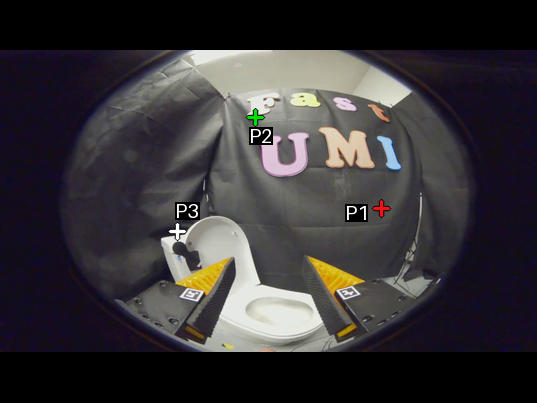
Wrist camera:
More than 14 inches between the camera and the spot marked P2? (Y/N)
Y
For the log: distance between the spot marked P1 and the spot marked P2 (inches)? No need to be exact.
approximately 43 inches
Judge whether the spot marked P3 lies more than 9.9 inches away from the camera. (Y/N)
Y
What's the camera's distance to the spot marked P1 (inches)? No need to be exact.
approximately 25 inches
